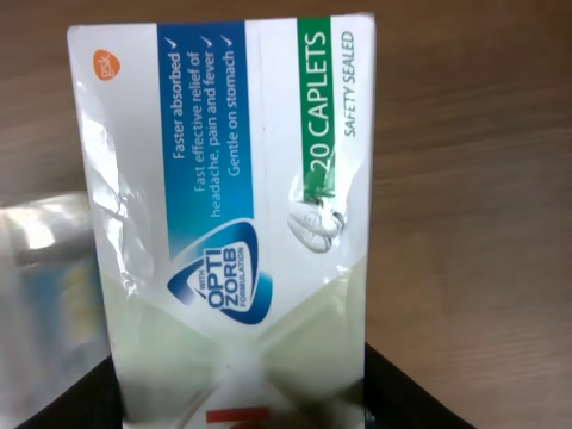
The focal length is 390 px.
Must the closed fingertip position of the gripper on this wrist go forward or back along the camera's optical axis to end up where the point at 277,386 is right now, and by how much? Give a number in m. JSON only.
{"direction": "back", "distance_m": 0.024}

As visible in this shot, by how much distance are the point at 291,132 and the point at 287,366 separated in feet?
0.14

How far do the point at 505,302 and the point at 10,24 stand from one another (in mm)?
348

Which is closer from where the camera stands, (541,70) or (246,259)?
(246,259)

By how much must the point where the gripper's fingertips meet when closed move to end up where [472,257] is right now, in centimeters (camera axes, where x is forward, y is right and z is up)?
(14.1, 11.7, 0.9)

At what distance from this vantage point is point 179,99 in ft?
0.21

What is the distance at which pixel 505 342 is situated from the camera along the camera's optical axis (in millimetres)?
241

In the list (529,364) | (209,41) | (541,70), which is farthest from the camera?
(529,364)

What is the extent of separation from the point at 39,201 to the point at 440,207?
25.0 centimetres

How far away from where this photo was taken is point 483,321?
0.787ft

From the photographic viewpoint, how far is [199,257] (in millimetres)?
68

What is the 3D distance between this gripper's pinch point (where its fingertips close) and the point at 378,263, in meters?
0.16

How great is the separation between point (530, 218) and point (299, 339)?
0.698ft

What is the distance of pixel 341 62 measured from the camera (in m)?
0.07

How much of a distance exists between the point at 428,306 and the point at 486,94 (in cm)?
12.6

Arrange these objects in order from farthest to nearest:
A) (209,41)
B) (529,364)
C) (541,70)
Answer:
(529,364) → (541,70) → (209,41)

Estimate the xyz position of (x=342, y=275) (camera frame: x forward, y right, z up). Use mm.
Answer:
(71, 10, -11)

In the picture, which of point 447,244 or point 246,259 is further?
point 447,244

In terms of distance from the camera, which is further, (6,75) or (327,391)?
(6,75)

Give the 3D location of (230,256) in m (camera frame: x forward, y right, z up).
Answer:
(0.068, -0.010, -0.008)

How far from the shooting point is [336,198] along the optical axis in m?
0.07

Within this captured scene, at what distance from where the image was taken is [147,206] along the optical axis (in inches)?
2.60

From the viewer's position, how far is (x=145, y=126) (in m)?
0.07

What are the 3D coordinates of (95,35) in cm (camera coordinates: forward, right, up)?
(6.3, -3.3, 3.1)

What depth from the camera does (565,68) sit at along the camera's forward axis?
0.22 m

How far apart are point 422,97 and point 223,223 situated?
0.632 feet

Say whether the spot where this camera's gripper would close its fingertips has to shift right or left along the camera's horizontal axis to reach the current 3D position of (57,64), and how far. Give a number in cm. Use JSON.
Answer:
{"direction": "left", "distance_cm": 13.5}
